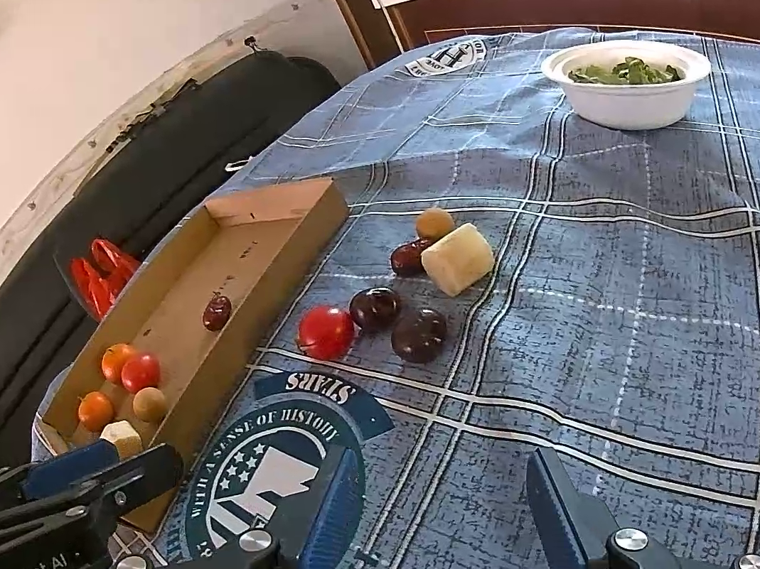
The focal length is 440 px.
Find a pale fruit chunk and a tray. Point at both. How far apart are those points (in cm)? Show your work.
Pale fruit chunk: pixel (461, 257), depth ≈ 24.1 cm
Tray: pixel (247, 247), depth ≈ 38.3 cm
Offset in the image plane ≈ 19.9 cm
Depth offset = 38.3 − 24.1 = 14.2 cm
Total distance = √(offset in the image plane² + depth offset²) = √(19.9² + 14.2²) = 24.4 cm
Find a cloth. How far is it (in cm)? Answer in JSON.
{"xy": [741, 312], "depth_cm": 18.1}
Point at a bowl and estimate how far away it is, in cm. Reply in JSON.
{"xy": [646, 106], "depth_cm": 27.5}
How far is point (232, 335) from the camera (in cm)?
26.1
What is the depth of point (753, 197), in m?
0.226
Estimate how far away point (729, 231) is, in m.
0.210
